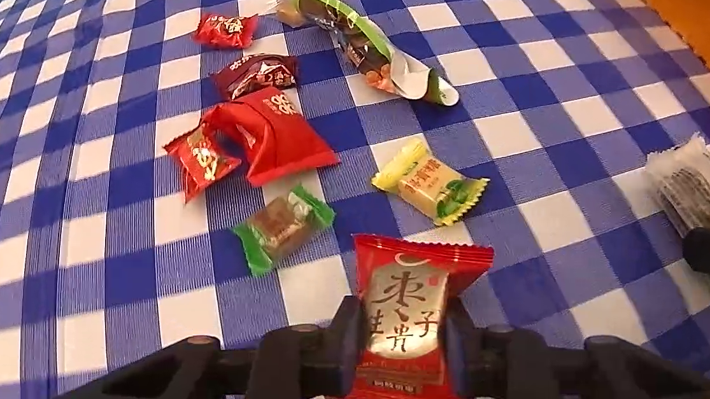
Input: Trimming a strip off just one side edge, which side, left or right, would you crop to cut out the yellow candy @ 430,186 but keep the green-ended candy @ 284,228?
Output: right
Input: If the wrist rolled 180 degrees so the camera is upside down, would the red snack packet @ 413,272 show up to the right or left of the green-ended candy @ 284,228?
Output: left
Input: Ranking the objects by how close they appear to the image's bottom edge, closest first, does the red snack packet @ 413,272 rank above the long green wrapper @ 363,43?
Output: yes
